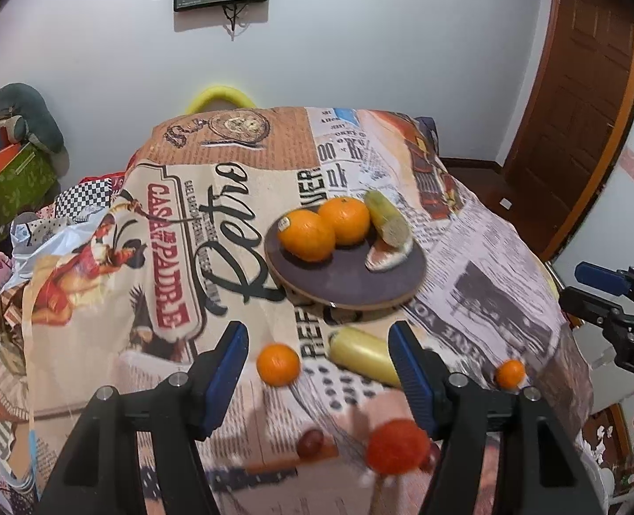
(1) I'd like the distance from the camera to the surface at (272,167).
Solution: Roughly 45.3 cm.
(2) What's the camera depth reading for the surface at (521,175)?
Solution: It's about 160.1 cm away.
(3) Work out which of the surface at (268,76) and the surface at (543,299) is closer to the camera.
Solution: The nearer one is the surface at (543,299).
